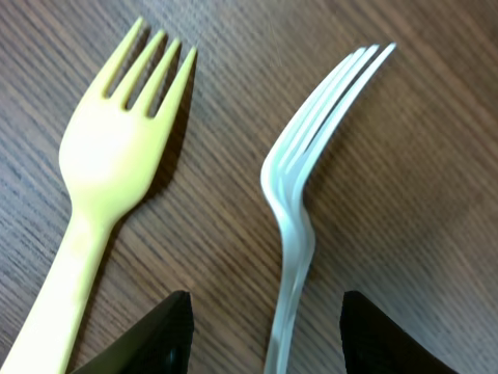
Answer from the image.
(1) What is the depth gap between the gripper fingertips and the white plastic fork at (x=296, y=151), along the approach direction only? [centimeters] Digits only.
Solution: 2.5
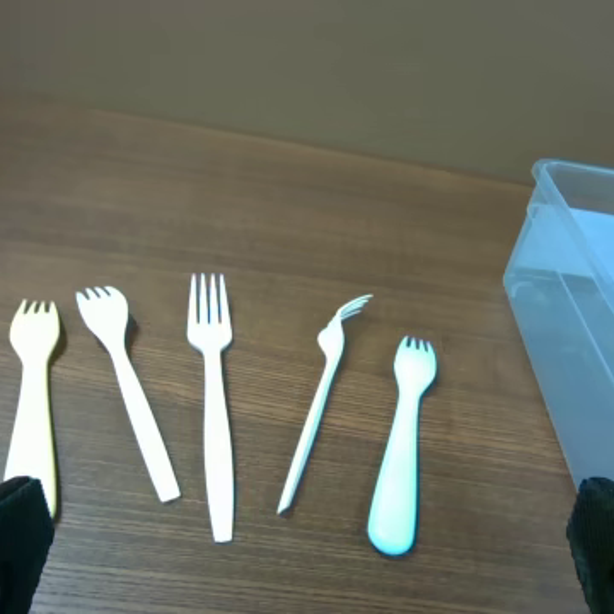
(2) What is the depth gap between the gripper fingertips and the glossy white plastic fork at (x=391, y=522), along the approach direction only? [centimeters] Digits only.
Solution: 11.8
